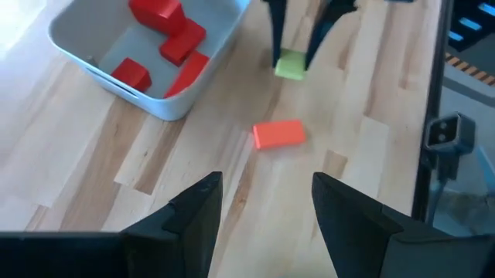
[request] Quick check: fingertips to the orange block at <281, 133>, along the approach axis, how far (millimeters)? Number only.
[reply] 197
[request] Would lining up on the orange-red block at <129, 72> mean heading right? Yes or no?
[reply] No
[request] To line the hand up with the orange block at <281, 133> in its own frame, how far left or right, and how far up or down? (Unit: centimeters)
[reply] right: 2.8 and down: 4.1
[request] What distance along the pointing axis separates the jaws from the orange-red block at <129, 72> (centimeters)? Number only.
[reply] 19.1
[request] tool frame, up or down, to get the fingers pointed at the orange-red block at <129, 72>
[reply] up
